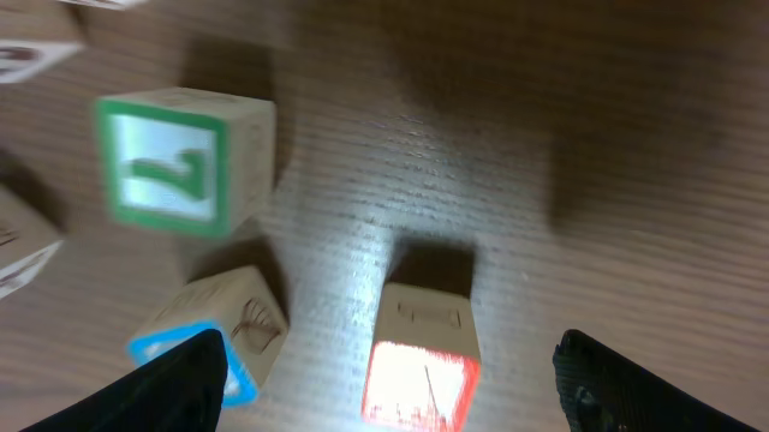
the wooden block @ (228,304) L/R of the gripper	left
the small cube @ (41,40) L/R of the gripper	left
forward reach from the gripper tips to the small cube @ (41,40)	0.035 metres
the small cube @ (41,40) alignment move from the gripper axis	left: 0.086 metres; up: 0.069 metres
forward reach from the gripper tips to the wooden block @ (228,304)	0.020 metres
